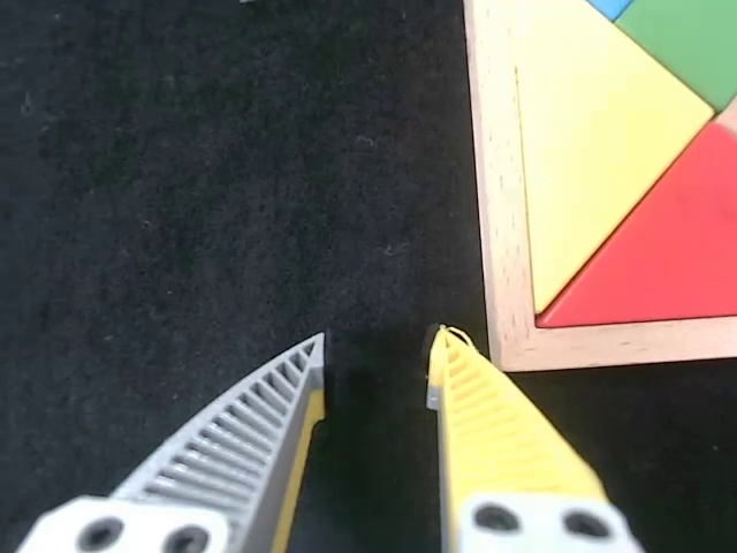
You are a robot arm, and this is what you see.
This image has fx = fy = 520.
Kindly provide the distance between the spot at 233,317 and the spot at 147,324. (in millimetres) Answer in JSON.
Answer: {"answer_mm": 23}
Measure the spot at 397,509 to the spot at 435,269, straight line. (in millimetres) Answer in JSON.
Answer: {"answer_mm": 63}
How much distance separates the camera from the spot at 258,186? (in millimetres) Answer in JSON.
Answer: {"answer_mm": 144}
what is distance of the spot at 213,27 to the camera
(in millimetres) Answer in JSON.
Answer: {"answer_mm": 148}
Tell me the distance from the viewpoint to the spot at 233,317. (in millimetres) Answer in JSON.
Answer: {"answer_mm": 141}
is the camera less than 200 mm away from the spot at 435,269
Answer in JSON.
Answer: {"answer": true}
